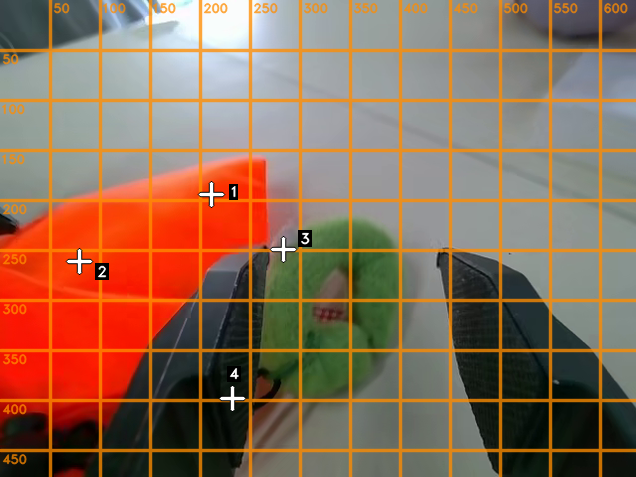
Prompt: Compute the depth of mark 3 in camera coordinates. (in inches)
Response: The depth is 5.5 inches.

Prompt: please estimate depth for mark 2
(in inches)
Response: I'd say 5.7 inches.

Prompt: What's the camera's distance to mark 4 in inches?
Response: Maybe 2.6 inches.

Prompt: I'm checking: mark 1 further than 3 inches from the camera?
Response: yes

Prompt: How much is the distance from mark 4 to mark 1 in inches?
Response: Just about 4.7 inches.

